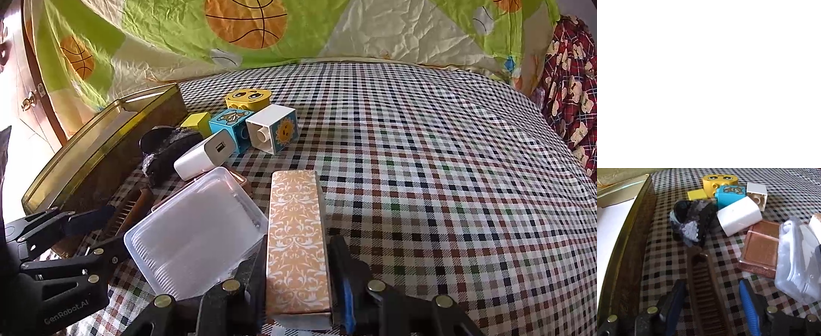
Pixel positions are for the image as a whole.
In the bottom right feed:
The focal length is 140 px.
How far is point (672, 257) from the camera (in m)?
0.15
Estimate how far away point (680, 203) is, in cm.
15.1
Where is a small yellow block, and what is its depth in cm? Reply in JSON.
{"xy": [696, 195], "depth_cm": 18.6}
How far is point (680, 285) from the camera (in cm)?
10.6
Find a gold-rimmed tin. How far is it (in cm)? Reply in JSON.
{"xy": [628, 237], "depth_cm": 11.9}
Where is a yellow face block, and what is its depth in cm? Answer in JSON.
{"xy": [719, 181], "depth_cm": 21.3}
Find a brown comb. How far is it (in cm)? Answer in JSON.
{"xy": [711, 301], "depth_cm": 10.6}
